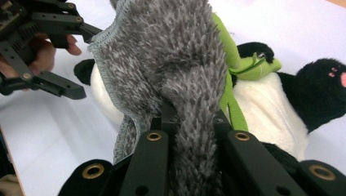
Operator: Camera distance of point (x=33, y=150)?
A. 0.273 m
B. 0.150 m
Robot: A
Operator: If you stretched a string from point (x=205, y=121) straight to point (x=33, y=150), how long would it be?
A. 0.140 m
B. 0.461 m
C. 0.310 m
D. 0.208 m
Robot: C
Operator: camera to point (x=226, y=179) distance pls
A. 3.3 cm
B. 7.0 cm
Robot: B
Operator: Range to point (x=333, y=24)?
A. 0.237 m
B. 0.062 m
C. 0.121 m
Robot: A
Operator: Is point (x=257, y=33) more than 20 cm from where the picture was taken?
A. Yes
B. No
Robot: A
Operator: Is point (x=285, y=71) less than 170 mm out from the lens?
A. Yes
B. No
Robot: B
